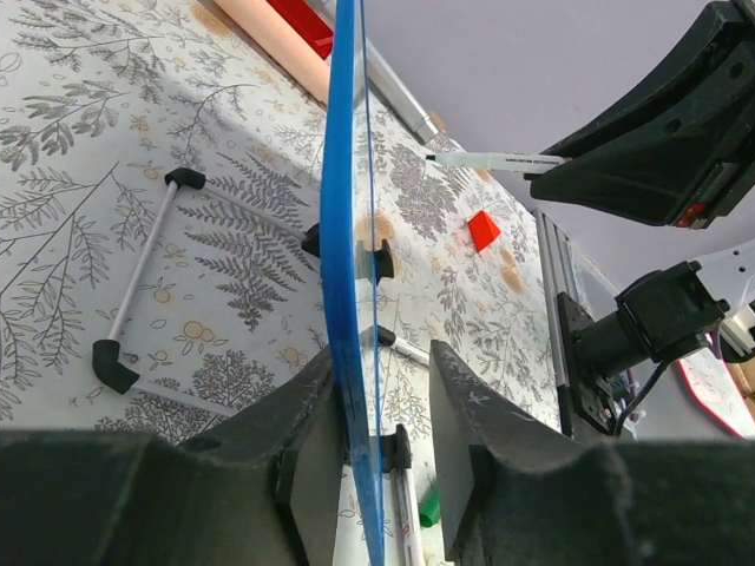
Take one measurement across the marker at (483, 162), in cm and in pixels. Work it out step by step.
Actual size ≈ 7.3 cm
Edges: (426, 160), (555, 166)
Size in the image = sqrt((555 - 426)^2 + (166 - 160)^2) = 129 px
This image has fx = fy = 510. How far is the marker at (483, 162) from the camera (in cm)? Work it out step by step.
Distance = focal length * actual size / size in the image = 510 * 7.3 / 129 = 28.9 cm
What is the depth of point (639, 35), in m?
0.666
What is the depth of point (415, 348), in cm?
37.5
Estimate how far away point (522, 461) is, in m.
0.064
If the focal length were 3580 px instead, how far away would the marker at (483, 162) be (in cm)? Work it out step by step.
Distance = focal length * actual size / size in the image = 3580 * 7.3 / 129 = 202.6 cm
